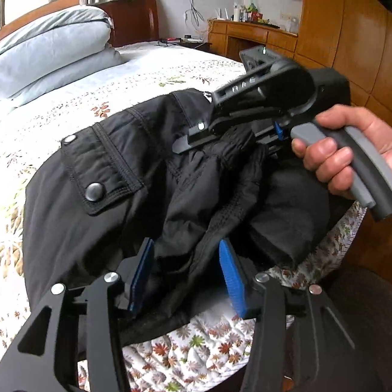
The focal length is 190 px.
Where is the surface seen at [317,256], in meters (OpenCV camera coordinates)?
(0.210, 0.102, 0.257)

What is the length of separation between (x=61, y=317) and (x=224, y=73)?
0.832 meters

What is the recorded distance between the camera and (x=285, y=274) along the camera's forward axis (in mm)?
236

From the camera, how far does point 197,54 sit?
0.863 metres

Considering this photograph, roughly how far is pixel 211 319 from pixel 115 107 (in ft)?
1.814

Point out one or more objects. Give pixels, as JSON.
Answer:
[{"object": "cluttered dresser", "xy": [251, 33]}, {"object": "pale blue folded duvet", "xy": [47, 51]}, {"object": "quilted bed", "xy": [5, 211]}]

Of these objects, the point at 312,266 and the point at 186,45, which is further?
the point at 186,45

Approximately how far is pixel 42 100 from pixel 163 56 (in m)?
0.701

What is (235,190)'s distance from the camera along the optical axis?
150 mm

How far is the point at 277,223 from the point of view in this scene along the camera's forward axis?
142mm

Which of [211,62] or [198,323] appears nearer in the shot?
[198,323]

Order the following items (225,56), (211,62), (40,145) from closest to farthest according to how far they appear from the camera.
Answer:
(40,145) < (211,62) < (225,56)

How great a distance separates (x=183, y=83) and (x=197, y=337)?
26.52 inches

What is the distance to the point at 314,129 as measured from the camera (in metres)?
0.138

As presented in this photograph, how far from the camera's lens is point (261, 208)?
0.491ft

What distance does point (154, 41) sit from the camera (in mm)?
1307

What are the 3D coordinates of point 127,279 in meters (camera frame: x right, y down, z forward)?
(-0.032, 0.040, 0.078)

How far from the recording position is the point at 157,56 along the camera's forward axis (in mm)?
834
